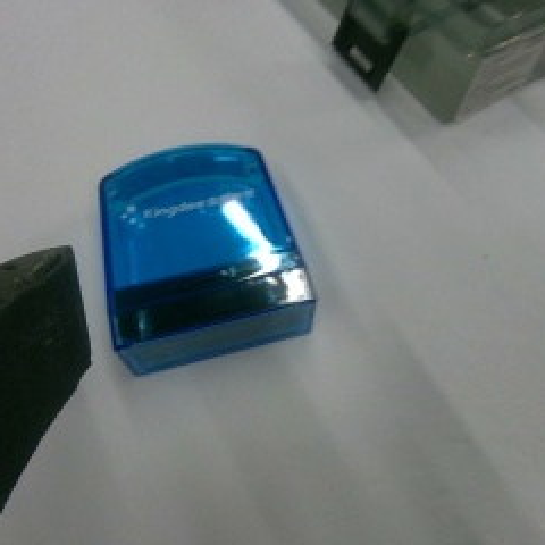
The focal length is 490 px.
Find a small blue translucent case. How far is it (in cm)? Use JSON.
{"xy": [205, 273], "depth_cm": 12.4}
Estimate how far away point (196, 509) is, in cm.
11.4
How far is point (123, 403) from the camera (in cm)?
12.5
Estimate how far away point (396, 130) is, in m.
0.173
